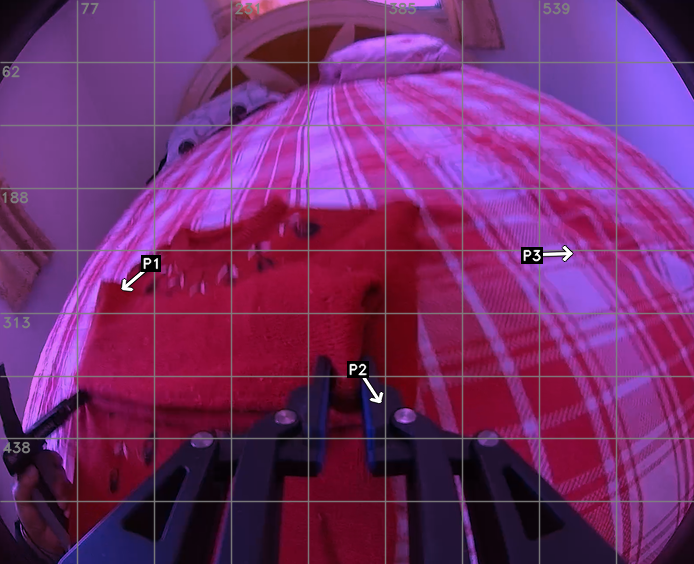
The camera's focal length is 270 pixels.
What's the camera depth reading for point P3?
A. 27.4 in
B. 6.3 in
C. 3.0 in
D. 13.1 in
B.
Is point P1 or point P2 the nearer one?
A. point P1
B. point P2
B.
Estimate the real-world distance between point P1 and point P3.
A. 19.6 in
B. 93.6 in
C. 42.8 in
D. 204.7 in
A.
